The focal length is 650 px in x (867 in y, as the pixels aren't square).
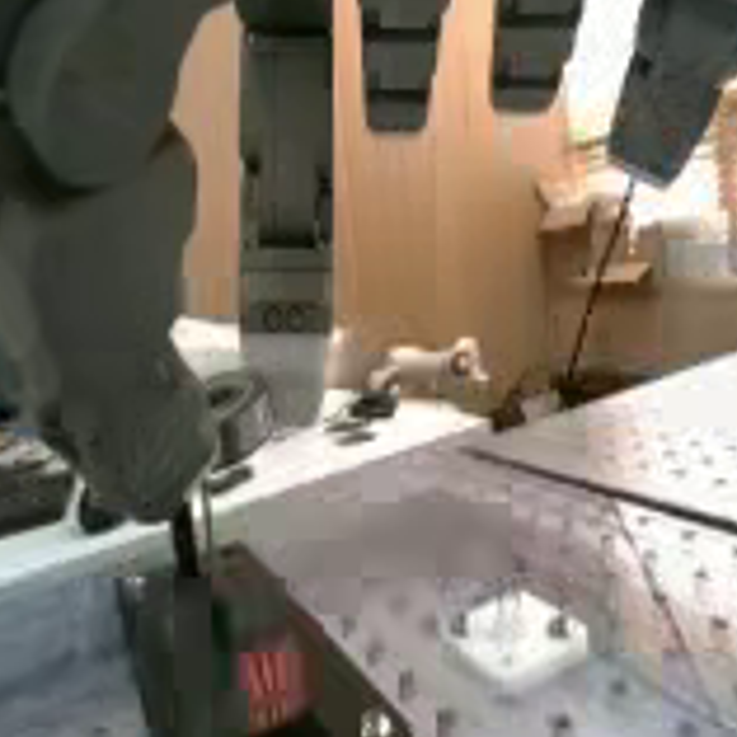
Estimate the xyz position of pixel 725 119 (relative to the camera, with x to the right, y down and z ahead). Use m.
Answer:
(1.526, -0.802, 2.715)

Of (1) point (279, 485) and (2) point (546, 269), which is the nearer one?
(1) point (279, 485)

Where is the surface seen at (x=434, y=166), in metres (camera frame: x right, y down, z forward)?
(0.323, -0.748, 3.149)

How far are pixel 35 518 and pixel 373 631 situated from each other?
62.6 cm

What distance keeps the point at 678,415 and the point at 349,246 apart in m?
2.496

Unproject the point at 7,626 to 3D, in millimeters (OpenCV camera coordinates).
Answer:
(-186, 100, 331)

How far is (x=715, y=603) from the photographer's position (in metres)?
0.239

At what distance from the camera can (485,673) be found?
21.5 centimetres

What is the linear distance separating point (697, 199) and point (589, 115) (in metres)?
0.844

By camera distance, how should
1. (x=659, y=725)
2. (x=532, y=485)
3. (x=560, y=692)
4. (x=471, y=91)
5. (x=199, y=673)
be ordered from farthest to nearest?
(x=471, y=91), (x=532, y=485), (x=199, y=673), (x=560, y=692), (x=659, y=725)

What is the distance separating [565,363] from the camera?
3398 mm

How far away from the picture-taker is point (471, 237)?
3.249 metres

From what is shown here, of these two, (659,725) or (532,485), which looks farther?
(532,485)

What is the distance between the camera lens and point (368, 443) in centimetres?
85.4

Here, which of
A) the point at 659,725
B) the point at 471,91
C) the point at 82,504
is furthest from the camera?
the point at 471,91

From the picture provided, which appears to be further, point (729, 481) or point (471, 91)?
point (471, 91)

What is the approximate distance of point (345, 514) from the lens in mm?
403

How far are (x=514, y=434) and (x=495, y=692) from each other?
0.303m

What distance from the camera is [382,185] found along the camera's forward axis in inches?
118.28

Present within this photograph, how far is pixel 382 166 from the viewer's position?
3008 millimetres

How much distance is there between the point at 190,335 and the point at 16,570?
0.497m

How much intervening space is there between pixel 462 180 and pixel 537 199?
497 millimetres

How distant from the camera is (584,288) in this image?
3.238 metres
